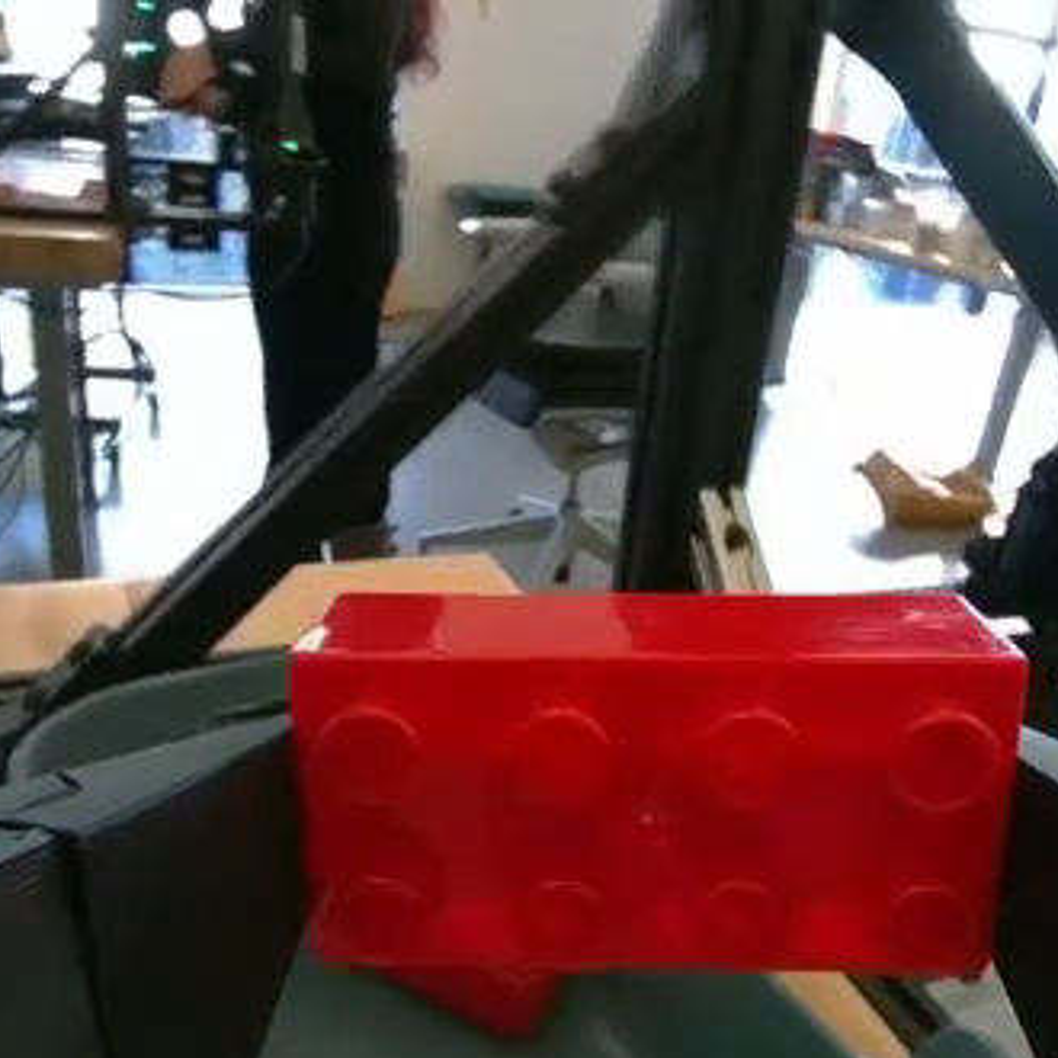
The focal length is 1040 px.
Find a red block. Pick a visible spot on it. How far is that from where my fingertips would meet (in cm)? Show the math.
Where the fingertips would meet: at (635, 767), depth ≈ 11.0 cm
Red block: at (639, 783), depth ≈ 9.2 cm
Forward = object depth − fingertip depth = 9.2 − 11.0 = -1.8 cm
Right of the fingertips ≈ -0.1 cm
Down from the fingertips ≈ -0.2 cm
Distance = √(forward² + right² + down²) = √((-1.8)² + (-0.1)² + (-0.2)²) = 1.8 cm
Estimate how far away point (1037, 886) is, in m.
0.088
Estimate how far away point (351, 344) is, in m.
1.649
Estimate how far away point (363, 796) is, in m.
0.093
